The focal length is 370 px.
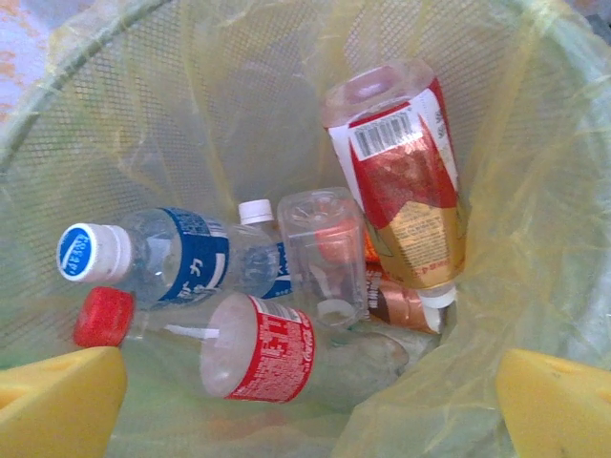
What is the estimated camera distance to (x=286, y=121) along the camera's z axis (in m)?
0.293

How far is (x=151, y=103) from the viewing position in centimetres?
23.4

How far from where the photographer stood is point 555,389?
7.3 cm

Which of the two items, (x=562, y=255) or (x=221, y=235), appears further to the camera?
(x=221, y=235)

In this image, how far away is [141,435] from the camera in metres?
0.161

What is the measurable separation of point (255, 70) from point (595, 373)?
23.8cm

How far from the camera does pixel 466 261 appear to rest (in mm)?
242

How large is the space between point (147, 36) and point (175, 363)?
183 mm

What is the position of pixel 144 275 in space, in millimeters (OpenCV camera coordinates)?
(-89, 27, 201)

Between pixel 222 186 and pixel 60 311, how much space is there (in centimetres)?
16.5

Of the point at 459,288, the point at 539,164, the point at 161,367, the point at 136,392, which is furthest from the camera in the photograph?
the point at 459,288

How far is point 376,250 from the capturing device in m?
0.254

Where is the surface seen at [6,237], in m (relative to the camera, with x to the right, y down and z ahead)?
(-0.140, 0.005, 0.171)

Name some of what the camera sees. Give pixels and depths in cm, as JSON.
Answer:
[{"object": "yellow-green bag liner", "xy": [535, 248], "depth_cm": 15.0}]

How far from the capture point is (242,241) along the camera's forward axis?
279 mm

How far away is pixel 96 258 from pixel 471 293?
0.697ft

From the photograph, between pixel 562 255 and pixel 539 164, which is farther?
pixel 539 164

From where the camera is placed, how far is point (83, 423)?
7.8cm
